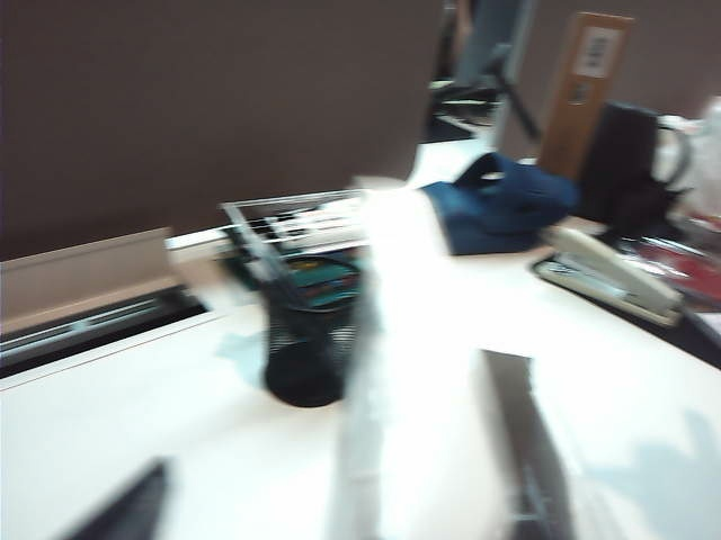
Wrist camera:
| point 380,25 camera depth | 65cm |
| point 183,447 distance to camera | 38cm |
| distance camera to point 180,146 | 56cm |
| depth at point 638,308 | 59cm |
| distance from camera to point 258,300 | 55cm |
| camera depth of point 293,131 | 65cm |
| distance from camera to point 161,462 | 37cm |
